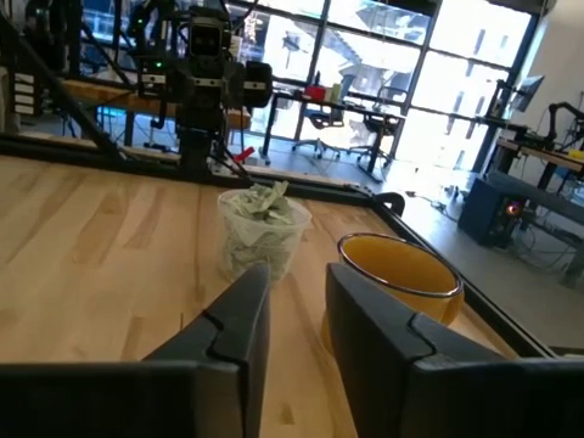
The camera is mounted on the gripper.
How much further away from here is the surface at <481, 220> than the surface at <232, 27>, in centimetres? 282.1 centimetres.
Quick sanity check: the surface at <206, 63> more than 90 centimetres out from the camera? Reply YES or NO. NO.
Does the surface at <146, 252> appear closer to the camera than the surface at <458, 68> in this picture? Reply YES or NO. YES.
